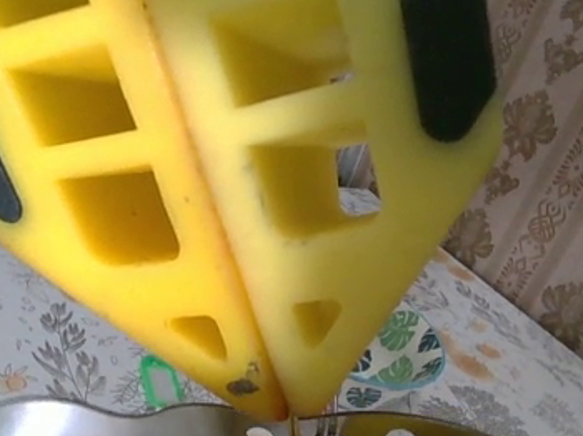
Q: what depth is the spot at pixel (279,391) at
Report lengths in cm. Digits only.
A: 6.9
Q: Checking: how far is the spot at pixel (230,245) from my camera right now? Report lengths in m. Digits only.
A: 0.060
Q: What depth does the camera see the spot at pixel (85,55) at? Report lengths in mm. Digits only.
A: 55
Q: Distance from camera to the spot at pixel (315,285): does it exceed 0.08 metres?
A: No
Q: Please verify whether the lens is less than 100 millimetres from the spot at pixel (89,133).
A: Yes
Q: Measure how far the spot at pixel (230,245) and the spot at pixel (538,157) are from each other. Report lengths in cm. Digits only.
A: 66.2
